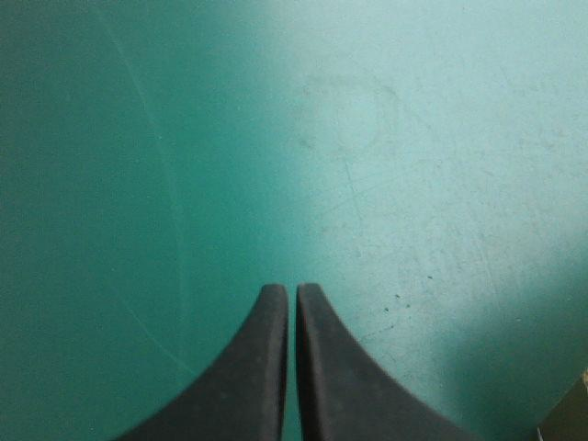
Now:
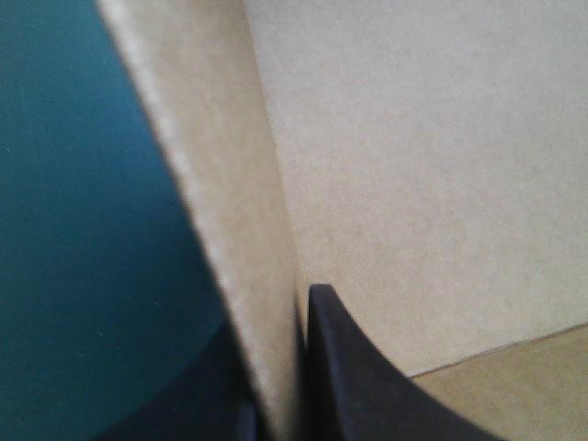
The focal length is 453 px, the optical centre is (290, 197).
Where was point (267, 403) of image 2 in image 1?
moved
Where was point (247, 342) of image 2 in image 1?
moved
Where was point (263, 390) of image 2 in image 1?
moved
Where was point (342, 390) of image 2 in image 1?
on the gripper
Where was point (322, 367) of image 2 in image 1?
on the gripper
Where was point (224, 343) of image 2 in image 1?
on the gripper
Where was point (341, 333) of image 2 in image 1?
on the gripper
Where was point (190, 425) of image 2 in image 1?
on the gripper
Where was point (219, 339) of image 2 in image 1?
on the gripper
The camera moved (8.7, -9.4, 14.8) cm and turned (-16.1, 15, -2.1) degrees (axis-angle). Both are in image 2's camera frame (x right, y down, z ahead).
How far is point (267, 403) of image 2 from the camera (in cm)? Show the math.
Same point in image 1: it moved, so can't triangulate
Estimated depth ≈ 7.3 cm
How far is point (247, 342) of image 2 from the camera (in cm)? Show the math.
Same point in image 1: it moved, so can't triangulate
Estimated depth ≈ 7.2 cm
